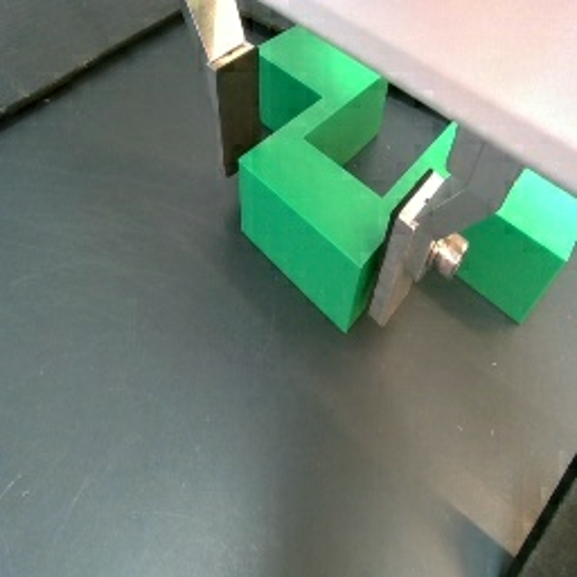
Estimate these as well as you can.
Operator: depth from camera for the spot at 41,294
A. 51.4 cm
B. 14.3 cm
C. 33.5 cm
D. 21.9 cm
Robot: B.
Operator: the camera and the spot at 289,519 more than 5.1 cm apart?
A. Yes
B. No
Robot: A.
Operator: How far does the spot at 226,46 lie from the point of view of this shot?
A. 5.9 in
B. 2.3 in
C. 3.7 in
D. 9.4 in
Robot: A.
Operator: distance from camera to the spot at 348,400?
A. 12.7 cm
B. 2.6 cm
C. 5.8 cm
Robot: A.
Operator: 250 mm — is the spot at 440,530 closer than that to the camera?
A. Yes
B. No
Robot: A.
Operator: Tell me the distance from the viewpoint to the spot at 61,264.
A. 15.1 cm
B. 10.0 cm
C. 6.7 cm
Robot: A.
